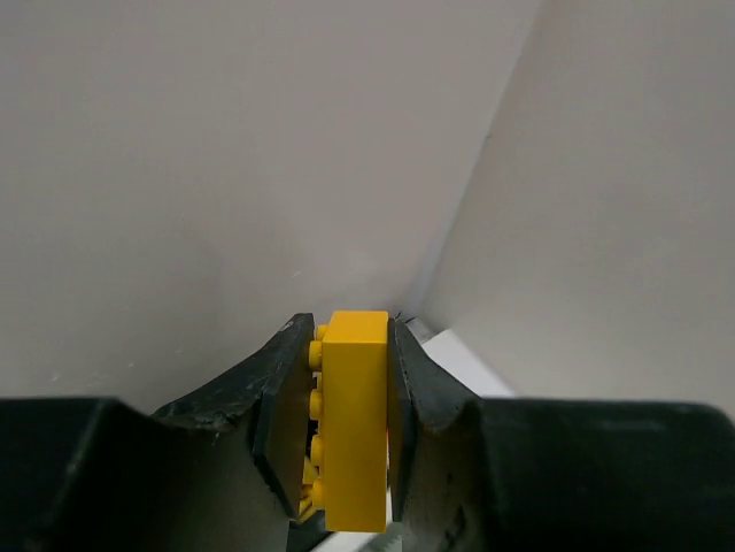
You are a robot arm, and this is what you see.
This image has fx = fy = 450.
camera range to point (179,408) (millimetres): 75
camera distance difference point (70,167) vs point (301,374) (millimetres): 101
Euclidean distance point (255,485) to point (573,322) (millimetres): 494
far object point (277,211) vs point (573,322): point (573,322)
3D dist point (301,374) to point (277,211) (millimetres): 243
